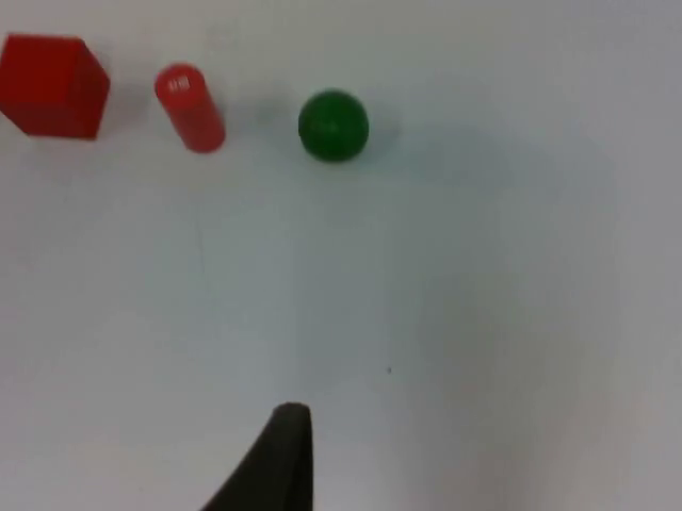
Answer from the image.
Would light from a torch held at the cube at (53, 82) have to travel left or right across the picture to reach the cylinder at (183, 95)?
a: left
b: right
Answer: b
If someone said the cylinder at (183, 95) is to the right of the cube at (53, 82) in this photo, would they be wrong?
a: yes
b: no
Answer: b
